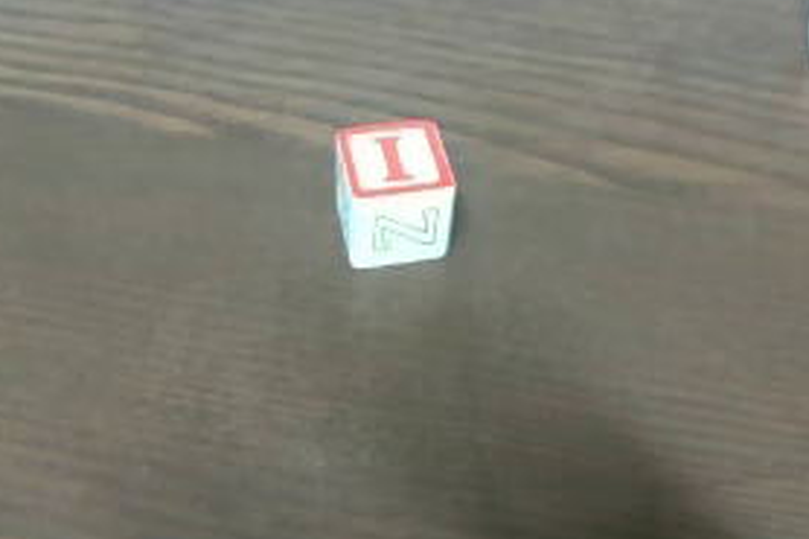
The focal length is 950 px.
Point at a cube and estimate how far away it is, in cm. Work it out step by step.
Position in the image: (394, 182)
Edge pixels: (388, 122), (404, 261)
Apparent span = sqrt((404 - 388)^2 + (261 - 122)^2) = 140 px
Physical span ≈ 4.1 cm
Distance = focal length * physical span / apparent span = 950 * 4.1 / 140 = 27.8 cm
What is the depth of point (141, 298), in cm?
27.2
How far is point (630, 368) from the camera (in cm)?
26.5
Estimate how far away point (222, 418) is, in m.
0.247
